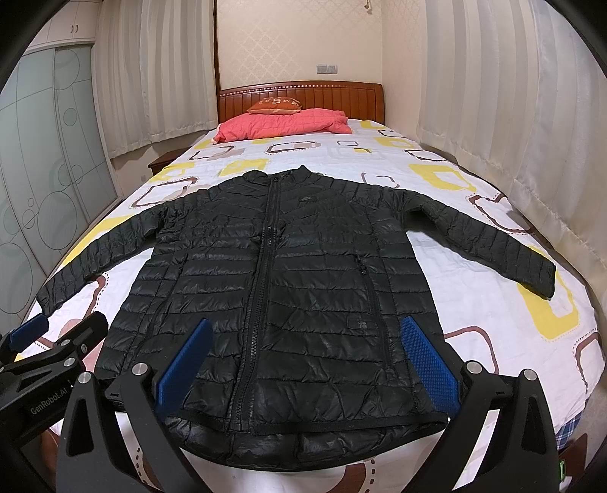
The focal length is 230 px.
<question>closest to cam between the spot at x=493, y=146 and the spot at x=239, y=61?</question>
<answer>the spot at x=493, y=146</answer>
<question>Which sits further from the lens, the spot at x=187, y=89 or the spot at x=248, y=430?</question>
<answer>the spot at x=187, y=89</answer>
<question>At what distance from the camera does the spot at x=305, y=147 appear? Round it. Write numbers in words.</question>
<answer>one hundred two centimetres</answer>
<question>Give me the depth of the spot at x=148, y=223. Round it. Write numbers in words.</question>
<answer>forty-four centimetres</answer>
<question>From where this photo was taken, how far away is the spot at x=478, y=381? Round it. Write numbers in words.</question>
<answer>five centimetres</answer>
